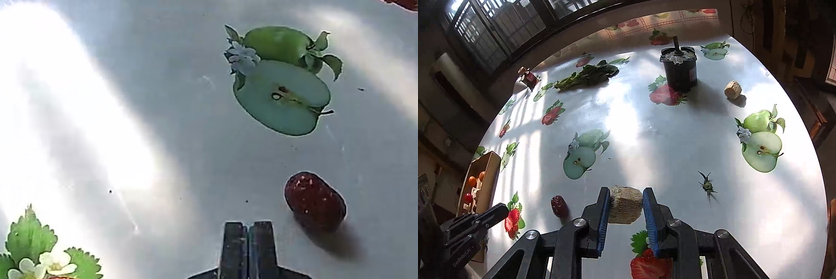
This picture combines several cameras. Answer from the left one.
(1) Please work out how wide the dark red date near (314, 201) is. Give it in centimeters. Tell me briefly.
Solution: About 2.3 centimeters, judging by the image.
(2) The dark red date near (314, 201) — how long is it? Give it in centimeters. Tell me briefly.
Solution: My estimate is 3.4 centimeters.
